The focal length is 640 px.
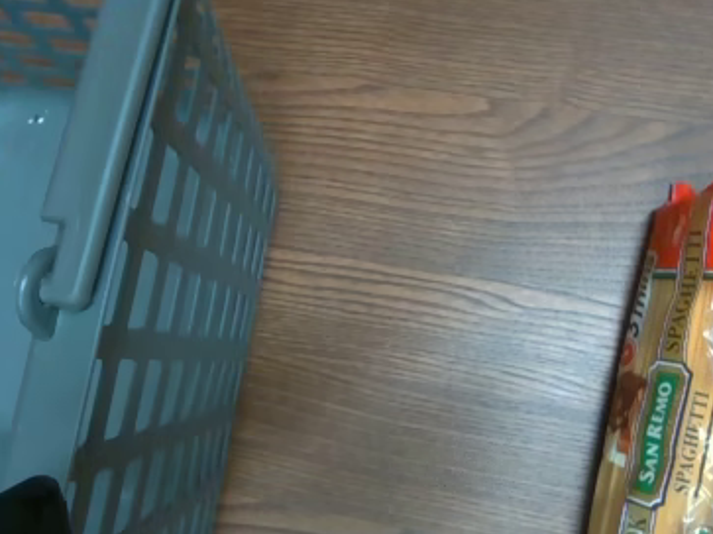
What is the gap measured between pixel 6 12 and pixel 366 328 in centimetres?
27.2

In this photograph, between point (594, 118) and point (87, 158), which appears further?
point (594, 118)

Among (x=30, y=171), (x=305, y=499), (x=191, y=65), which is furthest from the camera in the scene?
(x=30, y=171)

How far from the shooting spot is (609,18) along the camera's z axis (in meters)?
0.425

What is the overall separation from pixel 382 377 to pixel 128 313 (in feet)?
0.750

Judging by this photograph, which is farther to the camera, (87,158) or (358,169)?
(358,169)

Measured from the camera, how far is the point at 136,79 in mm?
173

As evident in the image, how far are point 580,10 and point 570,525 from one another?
33.7cm

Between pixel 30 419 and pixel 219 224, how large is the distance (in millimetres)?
145

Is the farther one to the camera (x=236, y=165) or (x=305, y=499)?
(x=305, y=499)

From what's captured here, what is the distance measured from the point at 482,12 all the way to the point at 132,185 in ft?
1.101

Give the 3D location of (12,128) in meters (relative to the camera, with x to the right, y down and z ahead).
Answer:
(-0.243, -0.098, 0.468)

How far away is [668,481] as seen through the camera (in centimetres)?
32.6

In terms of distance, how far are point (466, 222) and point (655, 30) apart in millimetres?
182

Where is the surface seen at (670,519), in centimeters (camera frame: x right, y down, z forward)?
(16.6, 13.3, 32.1)

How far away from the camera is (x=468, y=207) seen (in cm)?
41.8

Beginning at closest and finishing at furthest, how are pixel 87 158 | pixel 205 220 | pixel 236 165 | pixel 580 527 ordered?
pixel 87 158 < pixel 205 220 < pixel 236 165 < pixel 580 527

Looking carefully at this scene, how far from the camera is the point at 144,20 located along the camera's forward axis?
6.91 inches

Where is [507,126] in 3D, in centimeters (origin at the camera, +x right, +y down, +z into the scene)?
(10.1, -9.3, 42.3)

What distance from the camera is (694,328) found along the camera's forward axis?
0.332 meters

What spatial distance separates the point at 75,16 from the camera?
34.9cm

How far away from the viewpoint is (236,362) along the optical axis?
38.4 centimetres

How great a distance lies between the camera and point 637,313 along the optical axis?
37.6 cm
